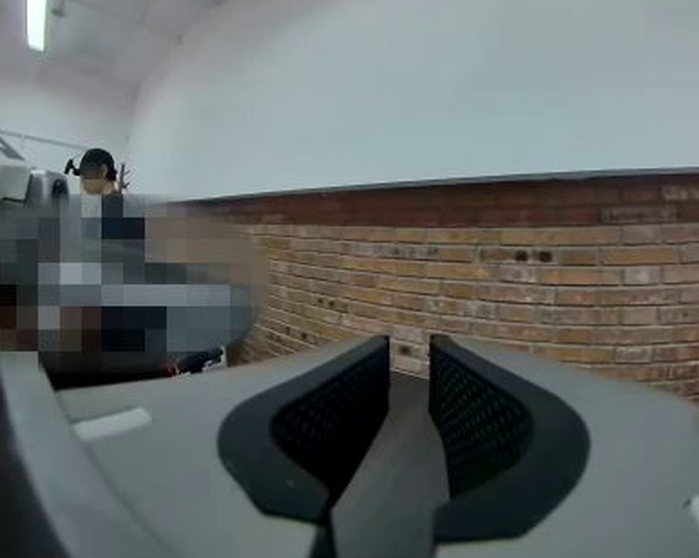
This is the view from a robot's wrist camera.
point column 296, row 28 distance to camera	962 mm
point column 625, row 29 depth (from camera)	273 mm
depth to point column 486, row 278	780 mm
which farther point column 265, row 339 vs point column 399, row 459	Point column 265, row 339
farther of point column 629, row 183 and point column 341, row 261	Point column 341, row 261
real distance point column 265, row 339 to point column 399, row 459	1090 mm
